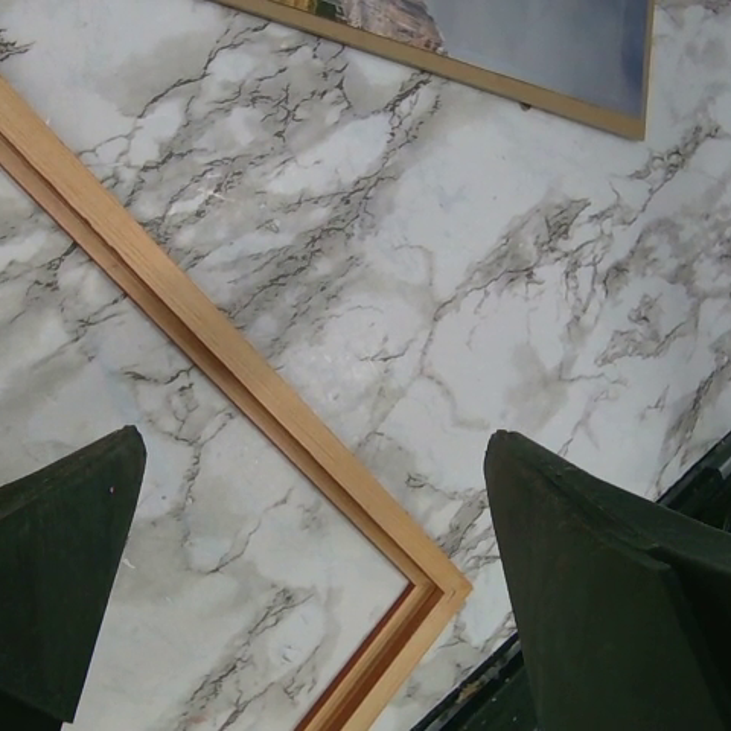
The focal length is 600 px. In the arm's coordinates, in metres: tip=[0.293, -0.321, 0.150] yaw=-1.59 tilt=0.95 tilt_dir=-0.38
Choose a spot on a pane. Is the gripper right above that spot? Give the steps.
Pane: at (0, 354)
Where the gripper would land: (196, 413)
Offset right in the picture ~ -0.078 m
Offset up in the picture ~ 0.027 m
Picture right, in the arm's axes = (cos(yaw), sin(yaw)) = (cos(-1.59), sin(-1.59)) = (-0.019, -1.000)
Picture up, in the arm's axes = (-sin(yaw), cos(yaw)) = (1.000, -0.019)
Move = offset right * picture right + offset up * picture up = -0.078 * (-0.019, -1.000) + 0.027 * (1.000, -0.019) = (0.028, 0.077) m
New position = tip + move = (0.293, -0.321) + (0.028, 0.077) = (0.321, -0.244) m
Distance to move = sqrt(0.028**2 + 0.077**2) = 0.082 m
Lined up (within 0.02 m)? 0.082 >= 0.02, so no
